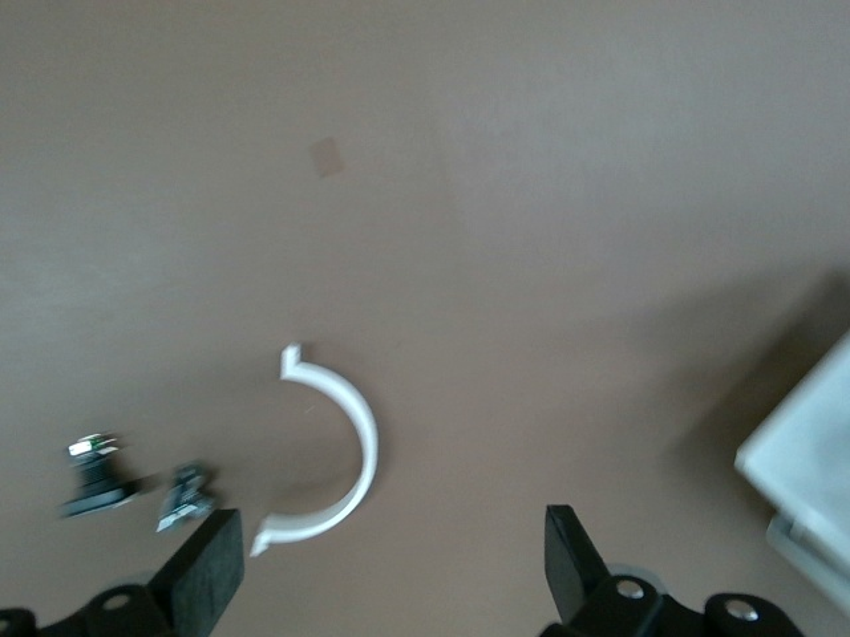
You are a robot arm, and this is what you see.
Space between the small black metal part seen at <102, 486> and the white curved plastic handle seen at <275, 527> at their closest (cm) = 11.1
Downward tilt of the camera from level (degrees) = 82
